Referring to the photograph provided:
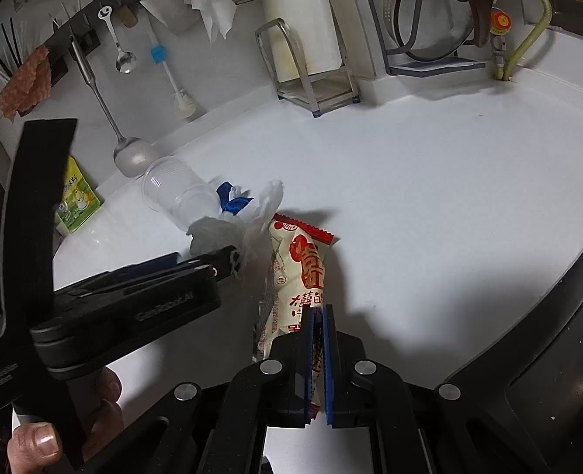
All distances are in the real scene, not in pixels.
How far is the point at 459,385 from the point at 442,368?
0.042ft

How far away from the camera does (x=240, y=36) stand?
0.443 meters

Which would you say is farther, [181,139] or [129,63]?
[181,139]

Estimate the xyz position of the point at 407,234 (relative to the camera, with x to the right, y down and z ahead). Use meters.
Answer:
(0.078, -0.002, 0.171)

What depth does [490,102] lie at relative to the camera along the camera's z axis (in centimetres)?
27.6

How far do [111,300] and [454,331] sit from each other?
0.157 metres

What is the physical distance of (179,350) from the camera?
16.8 centimetres

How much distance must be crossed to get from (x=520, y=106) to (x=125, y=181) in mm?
784

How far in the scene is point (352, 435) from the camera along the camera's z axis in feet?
0.323

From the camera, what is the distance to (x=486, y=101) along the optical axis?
0.923 feet

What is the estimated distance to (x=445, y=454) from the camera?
43 millimetres

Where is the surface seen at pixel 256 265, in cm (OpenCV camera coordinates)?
(-2.4, 2.0, 18.7)

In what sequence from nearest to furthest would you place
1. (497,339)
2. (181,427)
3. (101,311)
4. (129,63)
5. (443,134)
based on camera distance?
(181,427), (101,311), (497,339), (443,134), (129,63)

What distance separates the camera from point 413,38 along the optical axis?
241 millimetres

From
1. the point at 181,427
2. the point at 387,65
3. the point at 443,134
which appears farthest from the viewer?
the point at 387,65

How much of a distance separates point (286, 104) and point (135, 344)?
511mm

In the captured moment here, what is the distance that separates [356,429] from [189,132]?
1.978 ft

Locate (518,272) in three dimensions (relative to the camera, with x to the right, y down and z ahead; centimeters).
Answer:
(13.7, 2.0, 11.8)

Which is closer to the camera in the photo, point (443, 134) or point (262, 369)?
point (262, 369)

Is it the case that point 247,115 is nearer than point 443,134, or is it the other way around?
point 443,134

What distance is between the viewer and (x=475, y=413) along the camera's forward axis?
0.048 m

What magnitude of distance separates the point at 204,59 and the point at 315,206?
0.467m

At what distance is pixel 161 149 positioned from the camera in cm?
53.4
